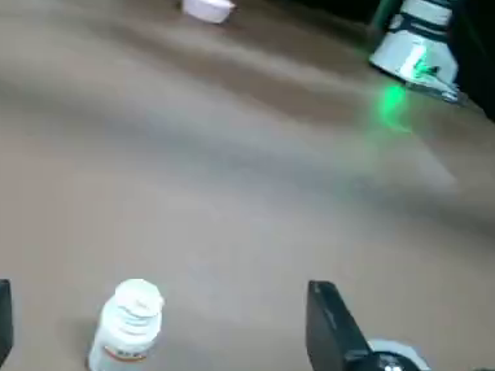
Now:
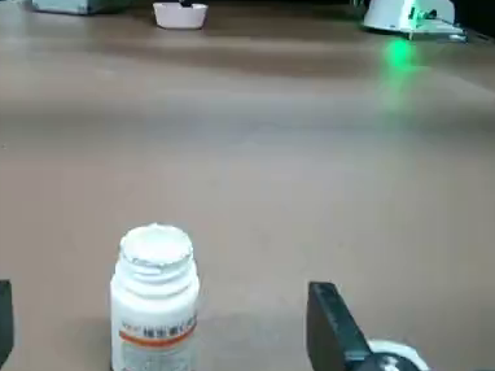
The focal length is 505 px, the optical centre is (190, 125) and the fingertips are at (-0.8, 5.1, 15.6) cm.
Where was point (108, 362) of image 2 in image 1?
[85, 357]
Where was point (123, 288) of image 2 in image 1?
[110, 320]
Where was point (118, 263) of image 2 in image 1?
[109, 301]
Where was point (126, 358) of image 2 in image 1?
[100, 362]
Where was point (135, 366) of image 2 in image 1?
[105, 368]
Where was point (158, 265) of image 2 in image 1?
[136, 314]
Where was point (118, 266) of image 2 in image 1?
[109, 303]
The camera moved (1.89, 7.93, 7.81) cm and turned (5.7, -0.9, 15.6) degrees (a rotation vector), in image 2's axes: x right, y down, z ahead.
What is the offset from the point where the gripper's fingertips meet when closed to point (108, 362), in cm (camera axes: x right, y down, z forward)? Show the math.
Match in image 1: (85, 357)
Lens distortion: small
Corrected for the turn = (85, 357) rotated by (-5.7, 0.9, -15.6) degrees = (164, 440)
Shift in y = 440 − 362 = 78 px
Pixels from centre = 440 − 125 = 315 px
Depth = (focal length × move down − pixels from centre × move ahead) / shift = (505 × 7.93 − 315 × 7.81) / 78 = (4004.65 − 2460.15) / 78 = 1544.5 / 78 = 19.8 cm
Right of the camera = (x − centre x) × depth / focal length = (108 − 190) × 19.8 / 505 = -3.2 cm
Down from the camera = (y − centre y) × depth / focal length = (362 − 125) × 19.8 / 505 = 9.3 cm
Offset = (right, down, depth) − fingertips = (-3.2, 9.3, 19.8) − (-0.8, 5.1, 15.6) = (-2.4, 4.2, 4.2) cm
Would the fingertips close on that exact spot? no
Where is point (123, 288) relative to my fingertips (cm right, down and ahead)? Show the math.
Match in image 1: (110, 320)
Lens distortion: small
Corrected for the turn = (110, 320) rotated by (-5.7, 0.9, -15.6) degrees = (179, 394)
Shift in y = 394 − 288 = 106 px
Pixels from centre = 394 − 125 = 269 px
Depth = (focal length × move down − pixels from centre × move ahead) / shift = (505 × 7.93 − 269 × 7.81) / 106 = (4004.65 − 2100.89) / 106 = 1903.76 / 106 = 18.0 cm
Right of the camera = (x − centre x) × depth / focal length = (123 − 190) × 18.0 / 505 = -2.4 cm
Down from the camera = (y − centre y) × depth / focal length = (288 − 125) × 18.0 / 505 = 5.8 cm
Offset = (right, down, depth) − fingertips = (-2.4, 5.8, 18.0) − (-0.8, 5.1, 15.6) = (-1.6, 0.7, 2.4) cm
Would the fingertips close on that exact spot? no
